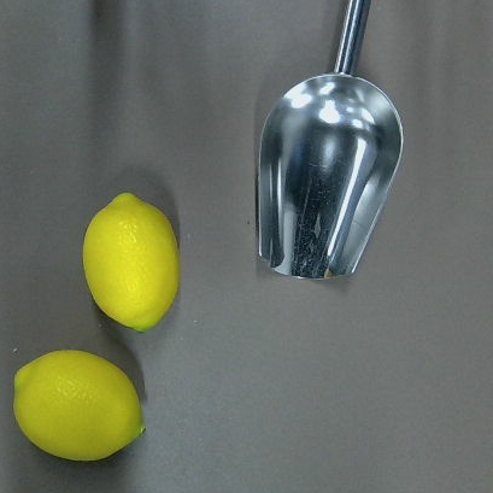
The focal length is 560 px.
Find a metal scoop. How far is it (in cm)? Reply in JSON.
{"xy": [330, 147], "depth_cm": 38.4}
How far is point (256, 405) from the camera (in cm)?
41.6
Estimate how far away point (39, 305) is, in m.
0.413
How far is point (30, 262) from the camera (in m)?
0.413
